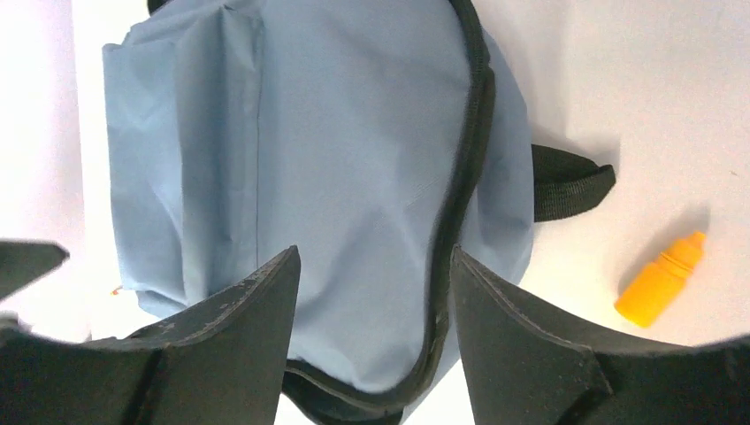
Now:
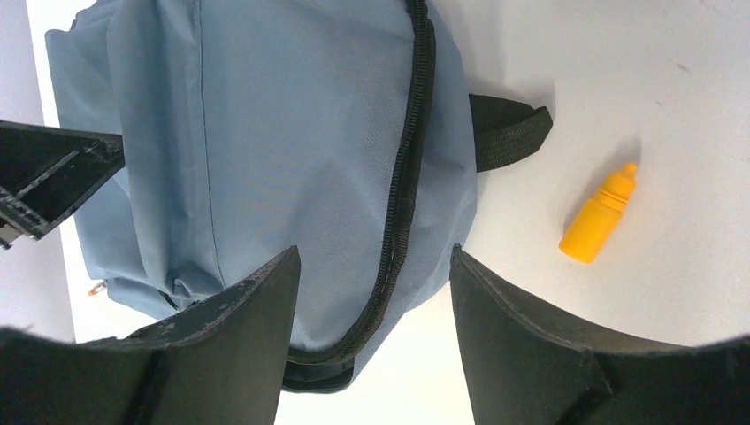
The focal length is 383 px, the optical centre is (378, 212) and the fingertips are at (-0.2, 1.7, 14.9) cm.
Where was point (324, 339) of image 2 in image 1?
[373, 384]
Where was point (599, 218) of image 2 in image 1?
[660, 282]
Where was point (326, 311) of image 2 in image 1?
[377, 357]
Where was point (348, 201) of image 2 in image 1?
[402, 249]
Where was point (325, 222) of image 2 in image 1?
[376, 267]
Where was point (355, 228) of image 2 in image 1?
[409, 278]
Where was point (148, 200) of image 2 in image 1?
[196, 224]
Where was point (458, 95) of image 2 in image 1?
[519, 147]
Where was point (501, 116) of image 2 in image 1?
[562, 169]
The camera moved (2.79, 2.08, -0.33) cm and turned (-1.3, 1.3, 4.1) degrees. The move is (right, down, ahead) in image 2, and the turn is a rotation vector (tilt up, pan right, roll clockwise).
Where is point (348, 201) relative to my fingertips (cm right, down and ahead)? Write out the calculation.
Match in image 1: (402, 249)
Lens distortion: small
With the camera's turn undone = (402, 249) rotated by (1.3, -1.3, -4.1) degrees = (396, 239)
Disparity in x = 396 - 348 = 48 px
Pixels from centre = 396 - 378 = 18 px
Depth = (focal length * move right - pixels from centre * move ahead) / disparity = (383 * 2.79 - 18 * (-0.33)) / 48 = (1068.57 - (-5.94)) / 48 = 1074.51 / 48 = 22.4 cm
Right of the camera = (x - centre x) * depth / focal length = (348 - 378) * 22.4 / 383 = -1.8 cm
Down from the camera = (y - centre y) * depth / focal length = (201 - 212) * 22.4 / 383 = -0.6 cm
Offset = (right, down, depth) - fingertips = (-1.8, -0.6, 22.4) - (-0.2, 1.7, 14.9) = (-1.6, -2.3, 7.5) cm
Between the fingers? no
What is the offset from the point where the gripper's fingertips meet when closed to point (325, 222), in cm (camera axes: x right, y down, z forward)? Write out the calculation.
Match in image 1: (376, 267)
Lens distortion: small
With the camera's turn undone = (376, 267) rotated by (1.3, -1.3, -4.1) degrees = (371, 258)
Disparity in x = 371 - 325 = 46 px
Pixels from centre = 371 - 378 = -7 px
Depth = (focal length * move right - pixels from centre * move ahead) / disparity = (383 * 2.79 - (-7) * (-0.33)) / 46 = (1068.57 - 2.31) / 46 = 1066.26 / 46 = 23.2 cm
Right of the camera = (x - centre x) * depth / focal length = (325 - 378) * 23.2 / 383 = -3.2 cm
Down from the camera = (y - centre y) * depth / focal length = (222 - 212) * 23.2 / 383 = 0.6 cm
Offset = (right, down, depth) - fingertips = (-3.2, 0.6, 23.2) - (-0.2, 1.7, 14.9) = (-3.0, -1.1, 8.3) cm
Between the fingers? no
